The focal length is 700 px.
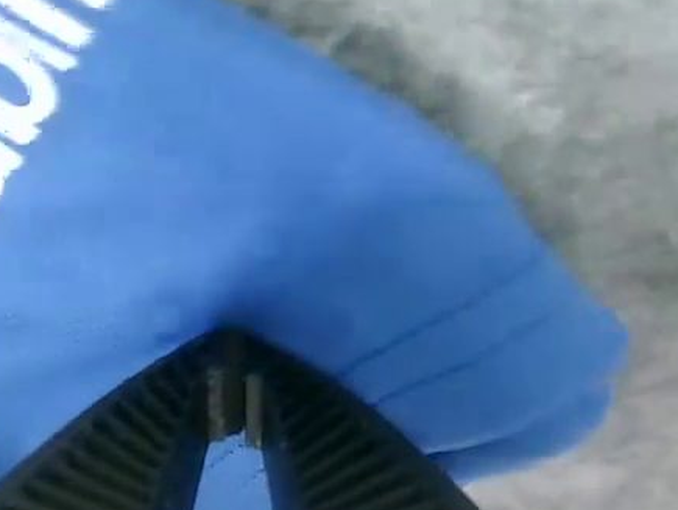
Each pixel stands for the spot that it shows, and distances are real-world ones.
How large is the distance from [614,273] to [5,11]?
3.50 inches

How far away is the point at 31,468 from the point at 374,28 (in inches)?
2.77

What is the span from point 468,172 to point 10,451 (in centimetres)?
10.2

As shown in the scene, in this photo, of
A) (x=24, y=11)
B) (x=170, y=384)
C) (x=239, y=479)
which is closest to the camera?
(x=24, y=11)

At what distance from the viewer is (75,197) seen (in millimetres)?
101

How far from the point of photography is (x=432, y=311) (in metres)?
0.103

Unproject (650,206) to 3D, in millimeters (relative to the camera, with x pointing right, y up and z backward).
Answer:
(41, 6, -96)

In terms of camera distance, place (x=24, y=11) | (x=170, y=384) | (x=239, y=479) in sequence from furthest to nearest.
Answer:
(x=239, y=479) → (x=170, y=384) → (x=24, y=11)

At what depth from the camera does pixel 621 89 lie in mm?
88

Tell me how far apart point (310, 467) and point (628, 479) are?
0.062 meters

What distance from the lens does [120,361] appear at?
11.8 centimetres

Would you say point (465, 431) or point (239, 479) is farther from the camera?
point (239, 479)

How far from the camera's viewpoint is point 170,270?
0.107 metres

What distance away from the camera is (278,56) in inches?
3.37

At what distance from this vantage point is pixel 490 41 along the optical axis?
3.38 inches

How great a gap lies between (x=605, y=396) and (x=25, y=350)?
0.094 metres

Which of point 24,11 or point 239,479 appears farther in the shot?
point 239,479

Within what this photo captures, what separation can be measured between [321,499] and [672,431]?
0.206 feet

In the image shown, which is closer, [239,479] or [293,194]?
[293,194]

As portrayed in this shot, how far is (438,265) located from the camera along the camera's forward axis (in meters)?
0.098

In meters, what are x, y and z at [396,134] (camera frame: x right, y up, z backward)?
(0.007, 0.015, -0.089)

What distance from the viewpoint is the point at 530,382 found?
0.347 feet

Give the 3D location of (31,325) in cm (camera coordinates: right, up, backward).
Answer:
(-5.1, -1.2, -11.6)
